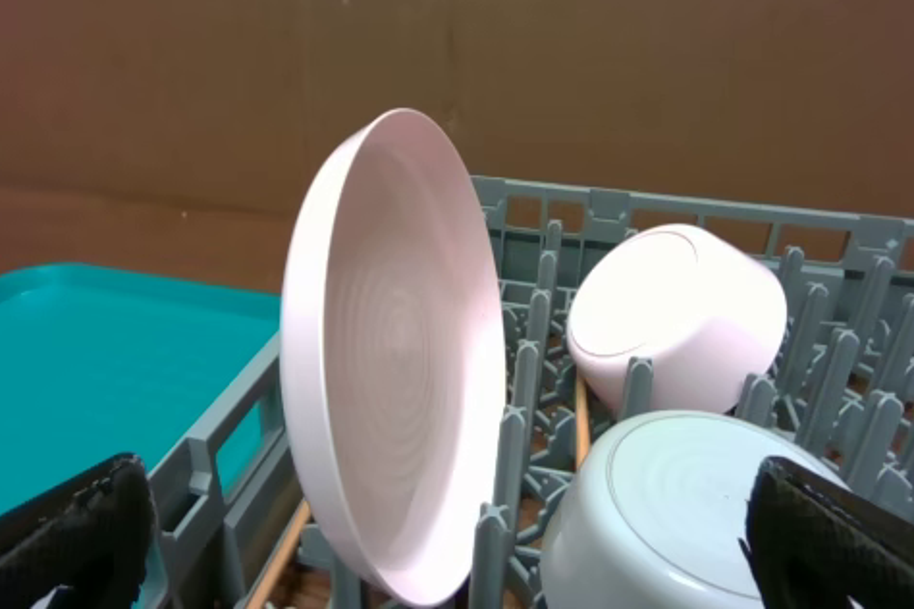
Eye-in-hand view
How far to the side of the end effector does the white bowl at pixel (677, 301) lie? Answer: 11.1cm to the right
How far to the side of the end effector does the thin wooden chopstick at pixel (274, 563) lie? Answer: 7.7cm to the left
How far to the side of the end effector does the grey dish rack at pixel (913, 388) lie? Answer: 28.6cm to the right
How far to the side of the end effector does the teal tray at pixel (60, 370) lie? Answer: 26.4cm to the left
How far does the arm still need to advance before the fingertips are even with the grey dish rack? Answer: About 24.6cm
Vertical misalignment, gripper frame, to the thin wooden chopstick at pixel (274, 563): how much and which way? Answer: 16.5cm down
How far forward, along the gripper's axis, is the thin wooden chopstick at pixel (274, 563) from the tips of the jaws? Answer: About 12.2cm
